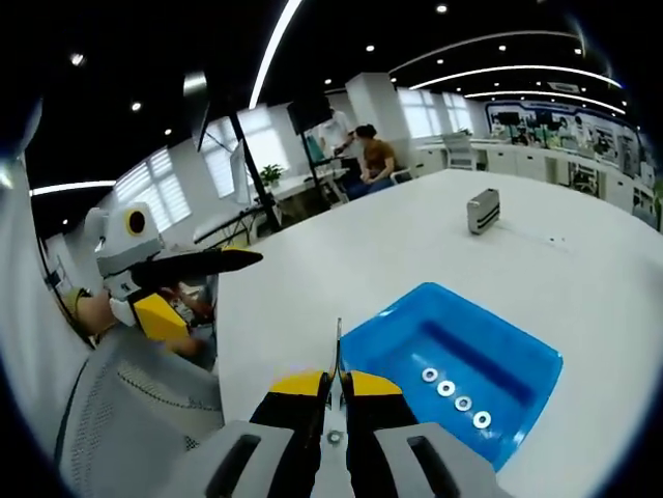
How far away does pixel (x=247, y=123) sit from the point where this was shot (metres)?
About 3.204 metres
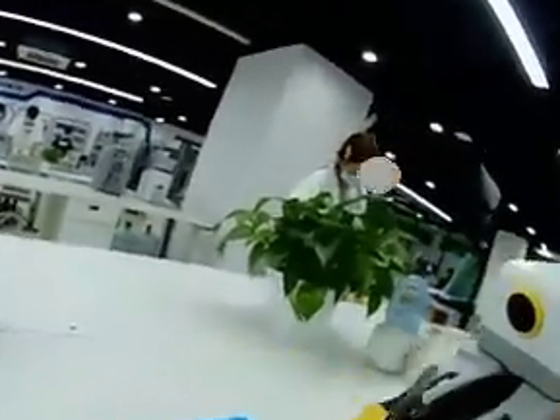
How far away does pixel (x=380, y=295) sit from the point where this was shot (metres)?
About 0.772 metres
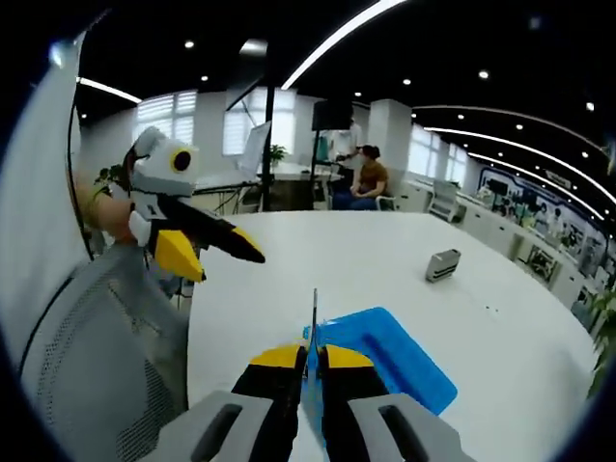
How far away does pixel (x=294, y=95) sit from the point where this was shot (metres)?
About 3.569 metres
